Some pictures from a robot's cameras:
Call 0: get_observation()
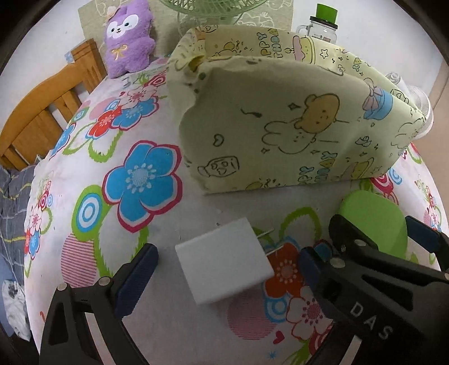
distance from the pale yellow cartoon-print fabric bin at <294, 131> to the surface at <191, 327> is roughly 13.1 cm
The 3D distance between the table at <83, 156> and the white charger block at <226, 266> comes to 21.4 cm.
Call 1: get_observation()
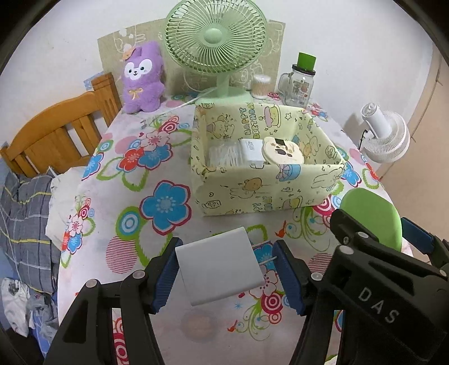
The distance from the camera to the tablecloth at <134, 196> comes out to 26.0 cm.
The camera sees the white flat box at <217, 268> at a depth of 9.0 cm.
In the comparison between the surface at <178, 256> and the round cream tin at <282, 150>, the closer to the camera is the surface at <178, 256>.
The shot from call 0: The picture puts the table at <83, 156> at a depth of 15.9 cm.
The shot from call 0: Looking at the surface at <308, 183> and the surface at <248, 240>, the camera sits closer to the surface at <248, 240>.
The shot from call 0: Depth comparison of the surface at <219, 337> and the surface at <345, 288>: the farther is the surface at <219, 337>.
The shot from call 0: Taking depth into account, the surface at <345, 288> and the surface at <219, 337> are 8.6 cm apart.
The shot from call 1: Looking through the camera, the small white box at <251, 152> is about 27.7 cm away.
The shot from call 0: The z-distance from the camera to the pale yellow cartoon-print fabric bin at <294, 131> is 7.3 cm.
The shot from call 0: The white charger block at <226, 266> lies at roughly 8.6 cm from the camera.
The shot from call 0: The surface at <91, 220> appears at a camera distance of 12.2 cm.
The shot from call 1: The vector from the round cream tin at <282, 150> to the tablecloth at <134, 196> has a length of 26.1 cm.
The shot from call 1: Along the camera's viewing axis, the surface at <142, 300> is 5.7 cm out.
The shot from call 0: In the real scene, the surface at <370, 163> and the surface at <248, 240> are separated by 11.8 cm, point to point.
